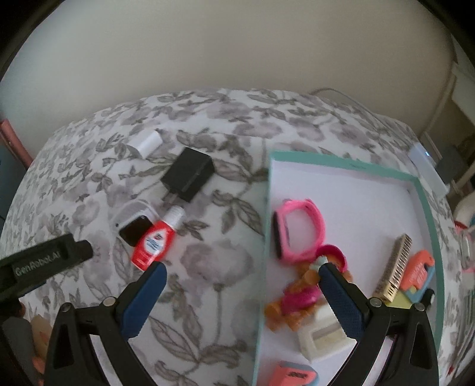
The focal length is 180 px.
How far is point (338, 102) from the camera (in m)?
0.31
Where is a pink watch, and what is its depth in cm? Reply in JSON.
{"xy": [286, 255], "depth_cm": 14.5}
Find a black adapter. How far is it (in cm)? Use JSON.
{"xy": [192, 168], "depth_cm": 18.6}
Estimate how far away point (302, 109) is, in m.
0.28
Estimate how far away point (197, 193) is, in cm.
20.2
